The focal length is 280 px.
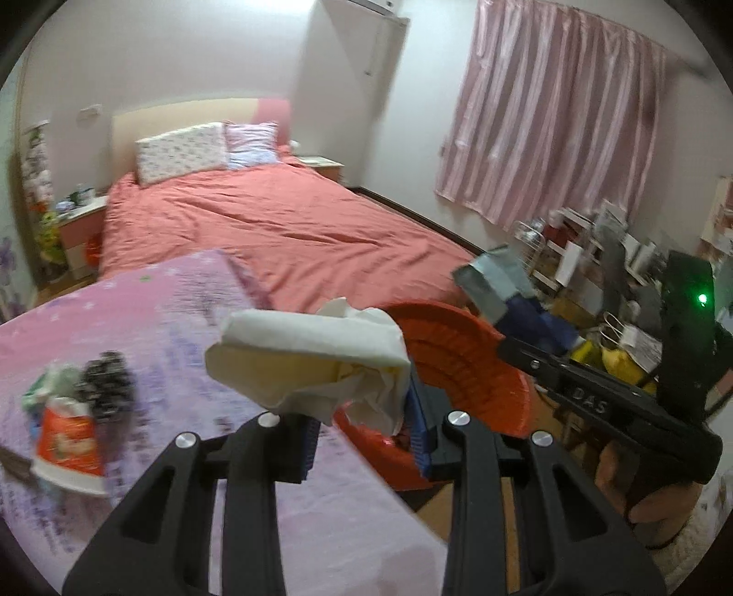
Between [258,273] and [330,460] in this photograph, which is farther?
[258,273]

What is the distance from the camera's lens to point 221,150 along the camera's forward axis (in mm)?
1584

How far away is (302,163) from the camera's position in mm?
1897

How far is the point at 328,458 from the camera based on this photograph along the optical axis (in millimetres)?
212

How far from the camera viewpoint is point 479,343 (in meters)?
0.41

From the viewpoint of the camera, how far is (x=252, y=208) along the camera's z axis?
1.23 meters

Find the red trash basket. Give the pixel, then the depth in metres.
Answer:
(463, 362), 0.442 metres

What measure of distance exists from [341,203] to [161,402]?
1.35m

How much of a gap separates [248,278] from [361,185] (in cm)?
285.7

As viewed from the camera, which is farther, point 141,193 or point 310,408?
point 141,193

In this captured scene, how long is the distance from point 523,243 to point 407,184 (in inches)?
52.66

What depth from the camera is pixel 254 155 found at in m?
1.75

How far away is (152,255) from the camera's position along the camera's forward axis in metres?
0.79

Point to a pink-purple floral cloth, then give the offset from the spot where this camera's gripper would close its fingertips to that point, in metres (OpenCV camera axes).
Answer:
(174, 321), offset (-0.232, -0.009, 0.158)

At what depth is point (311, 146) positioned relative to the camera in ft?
7.64

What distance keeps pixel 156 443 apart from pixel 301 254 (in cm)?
83.2

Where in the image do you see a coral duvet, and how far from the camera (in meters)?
(284, 220), 1.156 meters

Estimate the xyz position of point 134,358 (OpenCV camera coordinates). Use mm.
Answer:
(-256, 64, 232)

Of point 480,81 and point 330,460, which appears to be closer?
point 330,460

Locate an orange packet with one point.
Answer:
(69,445)

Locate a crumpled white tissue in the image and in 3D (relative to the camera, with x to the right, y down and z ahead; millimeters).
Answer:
(312, 358), at (-15, 16, 78)

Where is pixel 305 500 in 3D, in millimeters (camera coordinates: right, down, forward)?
(-47, 157, 178)
